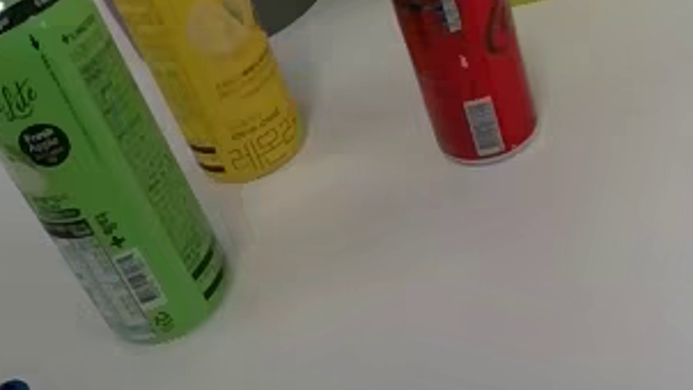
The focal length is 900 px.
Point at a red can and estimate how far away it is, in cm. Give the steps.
Pixel: (450, 5)
Endpoints: (413, 61), (514, 32)
Size in pixels = sqrt((514 - 413)**2 + (61 - 32)**2) = 105 px
Actual size ~ 4.9 cm
Distance = focal length * actual size / size in pixels = 900 * 4.9 / 105 = 42.0 cm
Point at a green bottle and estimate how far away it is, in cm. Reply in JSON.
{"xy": [30, 60], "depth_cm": 33.0}
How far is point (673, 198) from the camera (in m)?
0.389
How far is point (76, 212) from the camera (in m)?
0.364
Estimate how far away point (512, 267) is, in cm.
38.5
